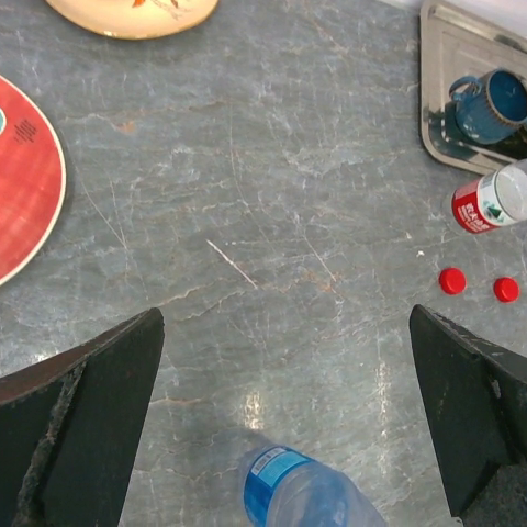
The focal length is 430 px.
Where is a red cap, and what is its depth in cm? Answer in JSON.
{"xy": [451, 279], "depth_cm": 51.1}
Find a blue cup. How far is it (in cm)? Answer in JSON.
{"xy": [493, 107], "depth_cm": 52.3}
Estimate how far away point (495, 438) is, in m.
0.089
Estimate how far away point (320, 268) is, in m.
0.461
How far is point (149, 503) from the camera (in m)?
0.356
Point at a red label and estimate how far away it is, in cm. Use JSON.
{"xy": [466, 205], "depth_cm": 49.6}
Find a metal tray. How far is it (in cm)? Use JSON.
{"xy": [461, 43], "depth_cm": 62.1}
